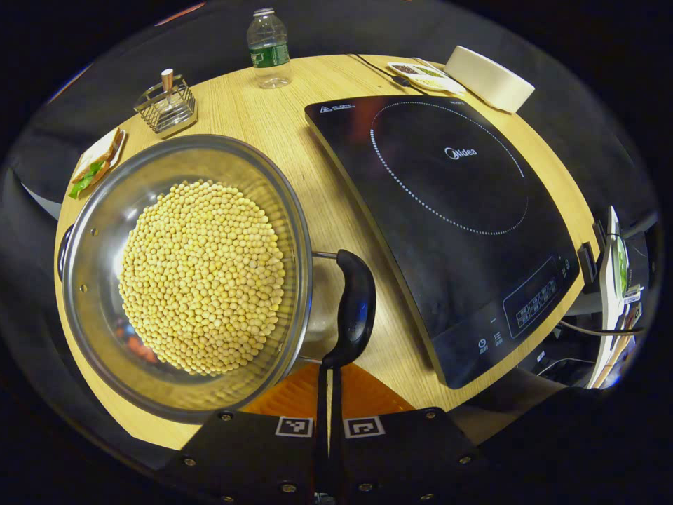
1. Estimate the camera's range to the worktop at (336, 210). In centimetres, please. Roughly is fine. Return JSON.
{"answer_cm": 19}
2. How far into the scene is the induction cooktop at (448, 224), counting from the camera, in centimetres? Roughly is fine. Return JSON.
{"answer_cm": 15}
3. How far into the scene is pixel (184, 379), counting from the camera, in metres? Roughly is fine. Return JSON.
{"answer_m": 0.13}
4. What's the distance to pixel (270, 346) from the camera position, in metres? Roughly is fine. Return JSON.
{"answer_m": 0.15}
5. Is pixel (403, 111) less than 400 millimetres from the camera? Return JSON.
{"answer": true}
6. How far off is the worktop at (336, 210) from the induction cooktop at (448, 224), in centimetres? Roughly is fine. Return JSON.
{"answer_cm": 10}
